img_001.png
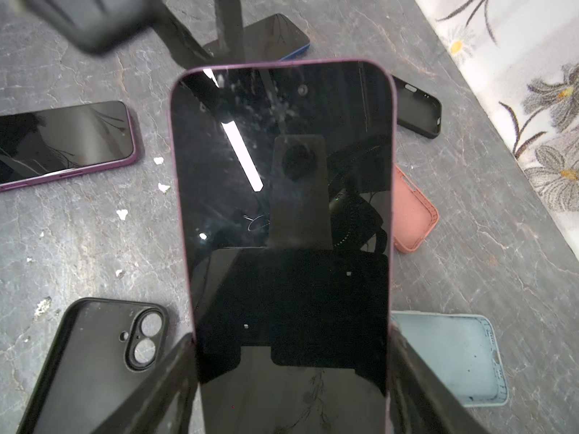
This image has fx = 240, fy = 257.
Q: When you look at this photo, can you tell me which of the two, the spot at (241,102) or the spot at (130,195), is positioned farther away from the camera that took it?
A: the spot at (130,195)
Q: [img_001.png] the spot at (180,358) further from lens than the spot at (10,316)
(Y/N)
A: N
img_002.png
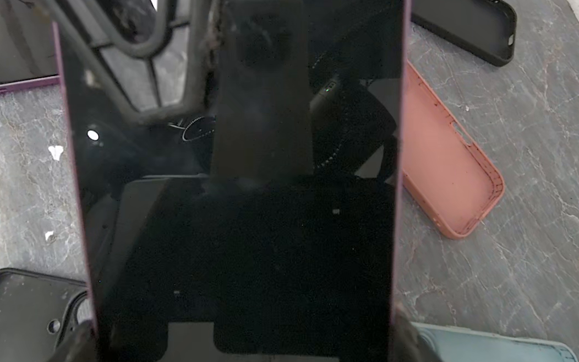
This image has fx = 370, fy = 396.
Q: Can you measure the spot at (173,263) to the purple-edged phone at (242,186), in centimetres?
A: 2.5 cm
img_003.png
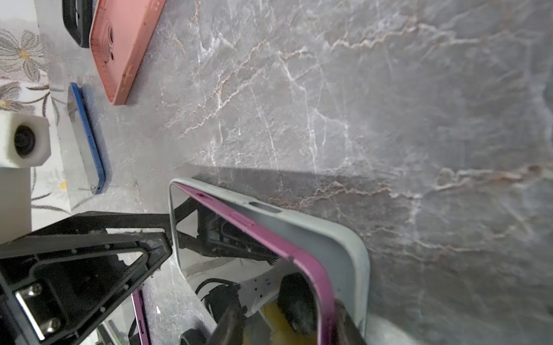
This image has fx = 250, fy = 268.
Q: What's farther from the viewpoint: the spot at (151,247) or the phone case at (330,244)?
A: the spot at (151,247)
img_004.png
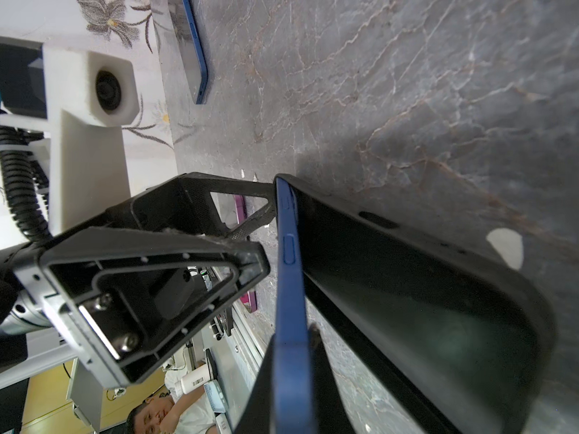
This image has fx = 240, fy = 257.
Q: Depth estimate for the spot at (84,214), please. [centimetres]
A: 13.3 cm
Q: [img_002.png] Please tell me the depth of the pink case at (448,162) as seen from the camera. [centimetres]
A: 32.3 cm
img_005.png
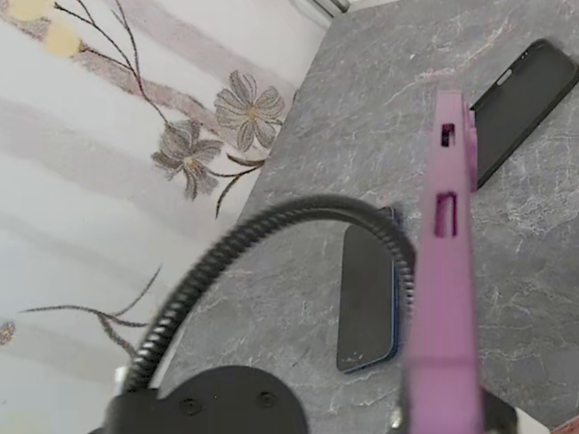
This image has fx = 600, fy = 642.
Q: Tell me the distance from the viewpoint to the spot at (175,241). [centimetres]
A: 88.0 cm
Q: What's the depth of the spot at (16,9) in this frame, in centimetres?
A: 75.8 cm
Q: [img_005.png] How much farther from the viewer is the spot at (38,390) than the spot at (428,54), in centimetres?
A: 13.9 cm
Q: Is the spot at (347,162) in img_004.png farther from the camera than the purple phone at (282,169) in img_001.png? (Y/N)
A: Y
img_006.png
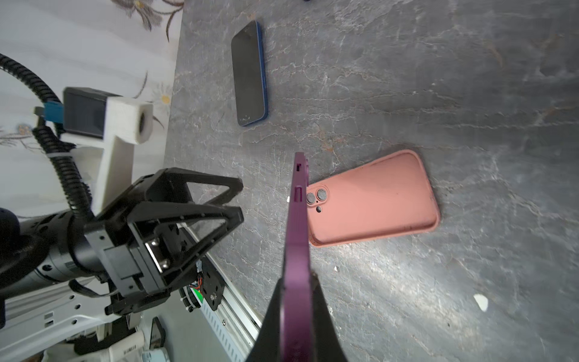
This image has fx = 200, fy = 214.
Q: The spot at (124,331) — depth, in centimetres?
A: 72.3 cm
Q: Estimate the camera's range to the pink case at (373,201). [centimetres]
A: 22.4 cm
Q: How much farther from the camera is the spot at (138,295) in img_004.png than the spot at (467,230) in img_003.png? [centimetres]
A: 4.2 cm
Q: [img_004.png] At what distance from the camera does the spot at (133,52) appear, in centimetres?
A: 56.2 cm
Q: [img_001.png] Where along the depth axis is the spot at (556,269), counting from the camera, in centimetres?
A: 31.9 cm
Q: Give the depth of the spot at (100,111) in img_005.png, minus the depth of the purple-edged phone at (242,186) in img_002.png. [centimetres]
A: 72.9 cm
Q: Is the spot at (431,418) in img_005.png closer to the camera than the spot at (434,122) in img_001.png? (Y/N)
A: Y
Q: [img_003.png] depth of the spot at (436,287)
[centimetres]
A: 8.1 cm
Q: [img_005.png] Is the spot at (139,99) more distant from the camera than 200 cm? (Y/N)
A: N
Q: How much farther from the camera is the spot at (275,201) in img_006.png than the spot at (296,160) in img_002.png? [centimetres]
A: 23.0 cm
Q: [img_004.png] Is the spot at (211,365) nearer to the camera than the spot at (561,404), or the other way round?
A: the spot at (561,404)
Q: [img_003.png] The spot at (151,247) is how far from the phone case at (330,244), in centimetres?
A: 12.8 cm
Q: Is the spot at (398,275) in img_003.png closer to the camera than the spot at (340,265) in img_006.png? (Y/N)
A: Y
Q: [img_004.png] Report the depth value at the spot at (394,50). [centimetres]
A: 9.3 cm
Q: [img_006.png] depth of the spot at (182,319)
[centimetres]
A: 52.0 cm
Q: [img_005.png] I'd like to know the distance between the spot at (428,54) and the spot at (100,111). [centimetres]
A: 41.0 cm
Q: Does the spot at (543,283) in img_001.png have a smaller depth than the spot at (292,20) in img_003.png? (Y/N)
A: N
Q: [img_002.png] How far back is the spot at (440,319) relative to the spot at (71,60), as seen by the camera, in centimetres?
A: 21.5 cm
